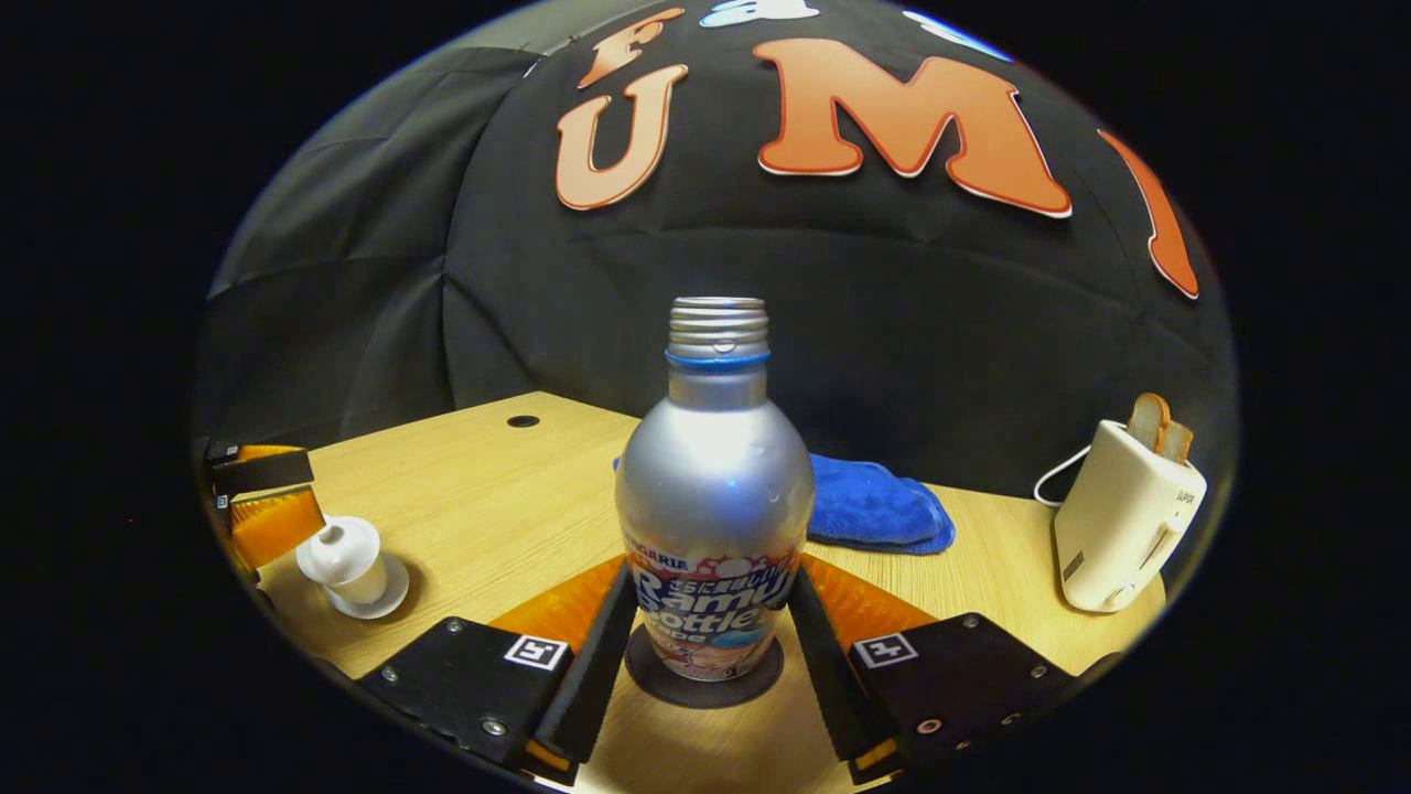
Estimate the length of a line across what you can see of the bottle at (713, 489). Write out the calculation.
True span ≈ 5.5 cm
Opposite edges: (615, 489), (814, 489)
Apparent span = 814 − 615 = 199 px
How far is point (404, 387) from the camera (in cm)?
64.5
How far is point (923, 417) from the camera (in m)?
0.349
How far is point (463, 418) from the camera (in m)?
0.557
